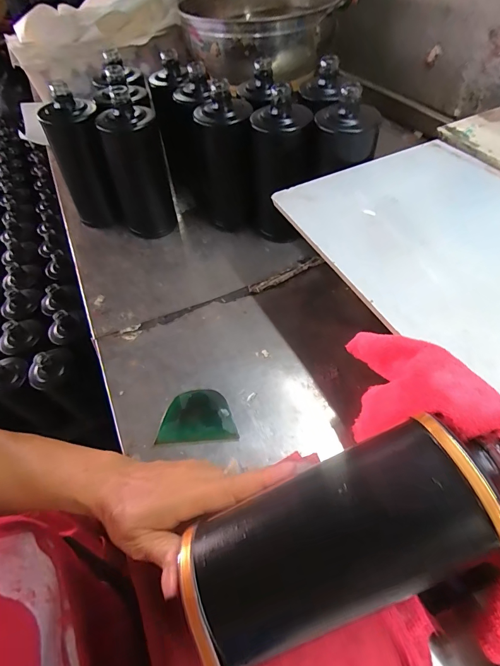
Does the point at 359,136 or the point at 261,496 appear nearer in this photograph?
the point at 261,496

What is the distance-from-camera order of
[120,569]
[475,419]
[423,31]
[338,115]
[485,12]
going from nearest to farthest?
[475,419]
[120,569]
[338,115]
[485,12]
[423,31]

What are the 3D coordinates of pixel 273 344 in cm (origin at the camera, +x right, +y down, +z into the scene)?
(2.9, 1.3, 43.8)

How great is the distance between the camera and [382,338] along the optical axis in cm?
29.2

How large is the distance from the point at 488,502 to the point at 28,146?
55.81 inches

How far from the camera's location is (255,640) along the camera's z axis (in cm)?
19.0

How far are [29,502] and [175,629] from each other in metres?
0.14

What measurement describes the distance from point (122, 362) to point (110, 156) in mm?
364

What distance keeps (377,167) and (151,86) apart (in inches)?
14.38

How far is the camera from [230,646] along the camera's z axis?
190mm

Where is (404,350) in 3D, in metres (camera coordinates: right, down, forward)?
(0.116, 0.013, 0.272)

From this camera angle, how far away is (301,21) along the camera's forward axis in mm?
627

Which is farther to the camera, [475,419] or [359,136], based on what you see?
[359,136]

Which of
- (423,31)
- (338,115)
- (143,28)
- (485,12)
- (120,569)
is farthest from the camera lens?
(143,28)

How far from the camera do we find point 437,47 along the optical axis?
2.146ft

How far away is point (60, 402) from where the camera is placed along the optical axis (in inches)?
23.32

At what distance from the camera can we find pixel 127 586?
0.38 m

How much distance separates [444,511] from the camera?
18.8cm

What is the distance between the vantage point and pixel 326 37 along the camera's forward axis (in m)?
0.65

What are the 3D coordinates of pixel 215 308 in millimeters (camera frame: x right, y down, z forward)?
(-46, -33, 485)

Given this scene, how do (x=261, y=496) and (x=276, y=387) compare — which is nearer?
(x=261, y=496)

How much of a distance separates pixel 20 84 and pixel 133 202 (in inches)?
51.24

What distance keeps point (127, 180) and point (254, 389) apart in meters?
0.48
